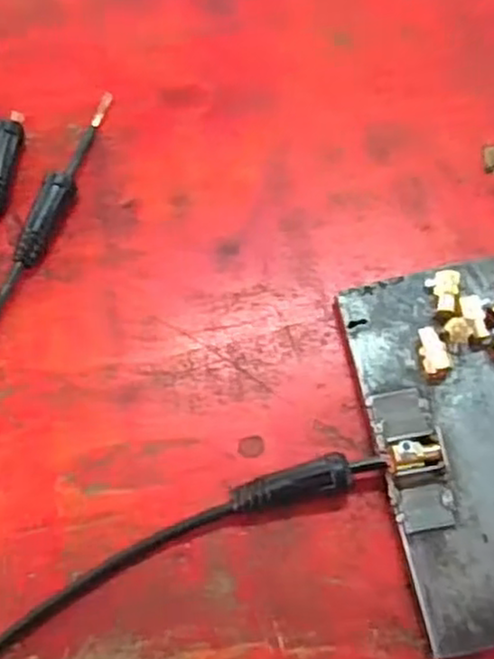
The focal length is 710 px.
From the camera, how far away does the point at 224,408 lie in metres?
0.508

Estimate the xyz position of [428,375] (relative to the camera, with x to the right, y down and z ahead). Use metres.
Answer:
(0.128, 0.032, 0.507)

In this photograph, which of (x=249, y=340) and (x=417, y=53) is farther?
(x=417, y=53)

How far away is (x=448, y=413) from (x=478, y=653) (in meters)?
0.152

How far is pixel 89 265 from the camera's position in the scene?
0.550 metres

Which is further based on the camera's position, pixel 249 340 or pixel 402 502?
pixel 249 340

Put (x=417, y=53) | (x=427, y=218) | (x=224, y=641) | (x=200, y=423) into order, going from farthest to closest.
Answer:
(x=417, y=53) > (x=427, y=218) > (x=200, y=423) > (x=224, y=641)

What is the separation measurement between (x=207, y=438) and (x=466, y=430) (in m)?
0.179

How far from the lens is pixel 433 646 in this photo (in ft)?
1.449

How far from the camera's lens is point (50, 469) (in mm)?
485

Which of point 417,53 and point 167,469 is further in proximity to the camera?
point 417,53

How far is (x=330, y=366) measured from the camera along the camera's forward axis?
0.526m

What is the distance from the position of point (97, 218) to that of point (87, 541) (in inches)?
9.81

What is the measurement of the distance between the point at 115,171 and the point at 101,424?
0.716ft

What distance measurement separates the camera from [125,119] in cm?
61.0

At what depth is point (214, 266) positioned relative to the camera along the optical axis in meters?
0.557

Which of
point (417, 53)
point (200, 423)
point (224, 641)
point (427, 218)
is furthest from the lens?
point (417, 53)

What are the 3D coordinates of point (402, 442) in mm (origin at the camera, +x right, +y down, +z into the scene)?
(101, 74, 466)

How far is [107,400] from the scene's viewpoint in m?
0.506

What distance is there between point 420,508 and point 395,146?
307 mm

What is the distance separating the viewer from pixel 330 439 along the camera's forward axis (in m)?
0.507

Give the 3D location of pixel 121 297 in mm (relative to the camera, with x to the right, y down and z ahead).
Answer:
(-97, -25, 542)
